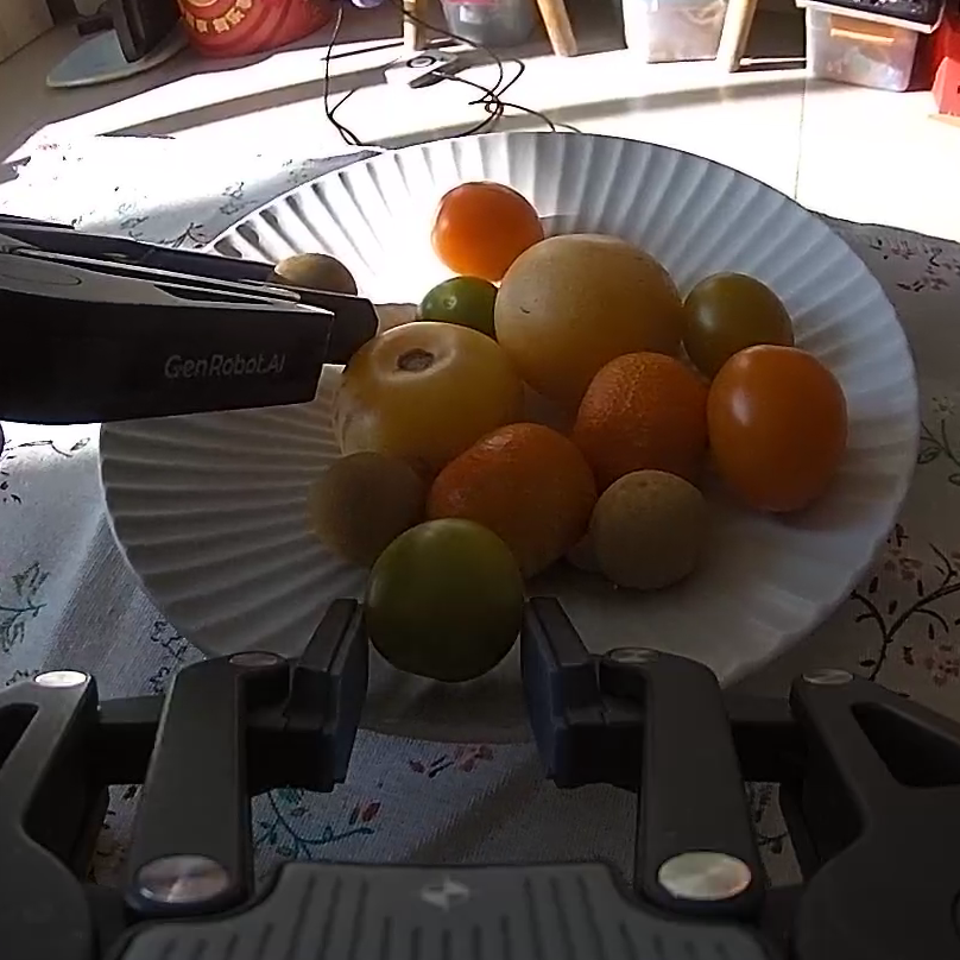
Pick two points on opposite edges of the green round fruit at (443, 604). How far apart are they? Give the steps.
Actual span ≈ 2.7 cm
Endpoints: (428, 678), (462, 520)
Span in the image = √((462 − 428)² + (678 − 520)²) = 162 px
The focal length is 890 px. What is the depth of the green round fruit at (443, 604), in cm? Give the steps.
Distance = focal length × actual span ÷ span in the image = 890 × 2.7 ÷ 162 = 14.8 cm
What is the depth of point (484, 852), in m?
0.169
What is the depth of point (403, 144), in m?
1.011
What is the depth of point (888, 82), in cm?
96.6
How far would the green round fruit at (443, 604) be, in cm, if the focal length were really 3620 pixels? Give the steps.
Distance = focal length × actual span ÷ span in the image = 3620 × 2.7 ÷ 162 = 60.3 cm
